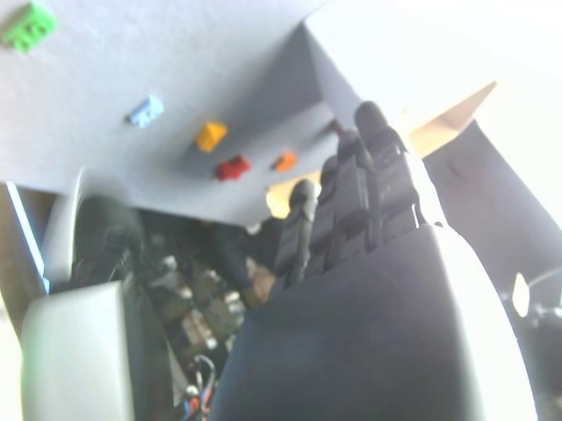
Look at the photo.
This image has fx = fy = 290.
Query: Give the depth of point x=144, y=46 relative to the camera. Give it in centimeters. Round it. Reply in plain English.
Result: The range from the camera to point x=144, y=46 is 24 cm.
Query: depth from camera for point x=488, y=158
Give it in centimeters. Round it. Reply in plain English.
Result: In camera coordinates, point x=488, y=158 has a depth of 59 cm.
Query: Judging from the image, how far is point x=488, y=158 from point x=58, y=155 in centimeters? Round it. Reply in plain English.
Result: The vector from point x=488, y=158 to point x=58, y=155 has a length of 70 cm.
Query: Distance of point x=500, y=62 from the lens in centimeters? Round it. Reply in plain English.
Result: The depth at point x=500, y=62 is 26 cm.
